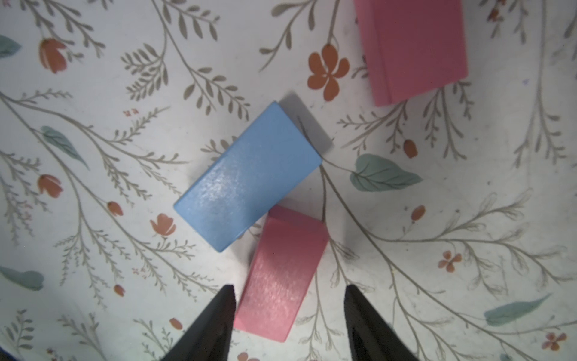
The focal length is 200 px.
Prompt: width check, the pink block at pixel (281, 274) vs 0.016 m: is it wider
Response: Yes.

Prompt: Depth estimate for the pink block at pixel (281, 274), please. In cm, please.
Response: Approx. 9.2 cm.

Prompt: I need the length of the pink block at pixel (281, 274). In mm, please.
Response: Approx. 61 mm.

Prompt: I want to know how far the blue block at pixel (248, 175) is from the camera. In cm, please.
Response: Approx. 8.1 cm.

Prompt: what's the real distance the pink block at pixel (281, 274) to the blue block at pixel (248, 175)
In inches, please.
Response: Approx. 1.8 in.

